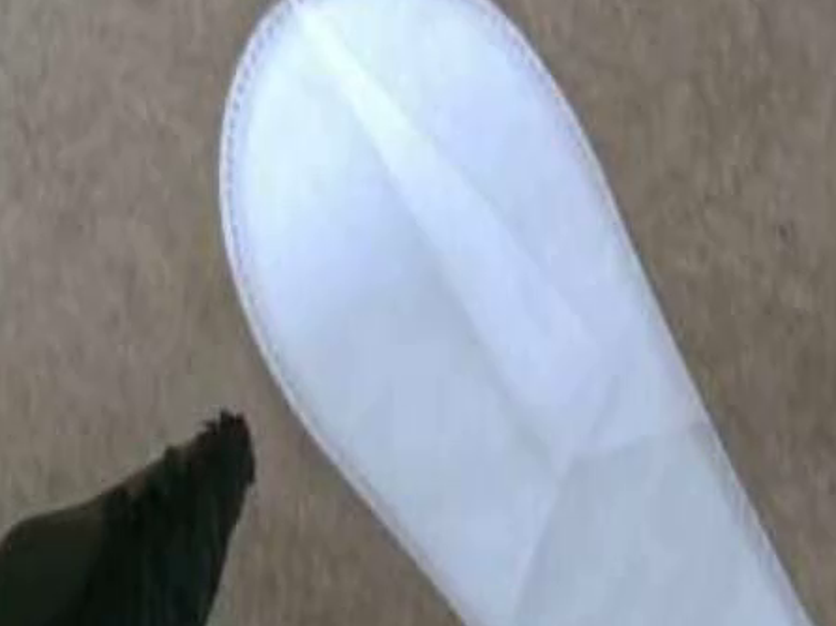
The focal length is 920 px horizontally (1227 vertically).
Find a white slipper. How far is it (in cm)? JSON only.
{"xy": [454, 315], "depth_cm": 29.3}
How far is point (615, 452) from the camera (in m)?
0.31
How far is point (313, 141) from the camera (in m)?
0.28
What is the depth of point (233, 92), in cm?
27.4
